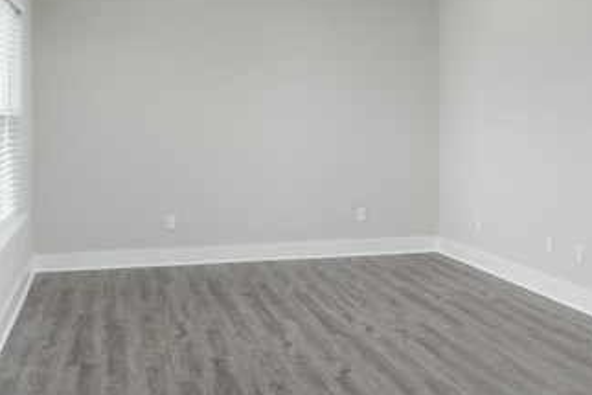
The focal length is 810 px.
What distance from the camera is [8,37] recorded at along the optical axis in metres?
5.69

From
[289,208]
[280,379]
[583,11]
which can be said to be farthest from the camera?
[289,208]

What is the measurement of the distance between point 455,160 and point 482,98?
0.86 meters

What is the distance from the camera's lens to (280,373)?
169 inches

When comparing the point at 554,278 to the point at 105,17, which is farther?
the point at 105,17

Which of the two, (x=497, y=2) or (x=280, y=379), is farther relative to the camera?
(x=497, y=2)

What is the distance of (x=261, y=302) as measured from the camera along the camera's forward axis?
5.95 m

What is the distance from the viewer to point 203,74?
7467mm

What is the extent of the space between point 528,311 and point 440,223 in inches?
102

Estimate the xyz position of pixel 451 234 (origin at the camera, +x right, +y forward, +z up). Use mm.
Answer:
(1507, 7751, -356)

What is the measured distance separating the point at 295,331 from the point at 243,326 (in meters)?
0.36

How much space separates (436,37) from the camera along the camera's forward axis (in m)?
7.90

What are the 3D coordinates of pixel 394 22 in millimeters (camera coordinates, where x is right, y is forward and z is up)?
(968, 7793, 1722)

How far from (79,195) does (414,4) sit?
3624 mm

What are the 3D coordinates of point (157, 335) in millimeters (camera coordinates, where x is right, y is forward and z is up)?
(-832, 5110, -830)

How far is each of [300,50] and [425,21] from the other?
1.32 m

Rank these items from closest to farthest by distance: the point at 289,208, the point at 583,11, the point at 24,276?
the point at 583,11 < the point at 24,276 < the point at 289,208

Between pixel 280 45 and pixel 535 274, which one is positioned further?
pixel 280 45

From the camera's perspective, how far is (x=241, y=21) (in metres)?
7.48

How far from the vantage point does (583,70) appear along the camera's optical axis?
17.6 ft

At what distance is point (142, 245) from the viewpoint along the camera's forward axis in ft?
24.5

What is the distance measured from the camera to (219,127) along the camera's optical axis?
297 inches

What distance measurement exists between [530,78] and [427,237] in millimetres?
2404
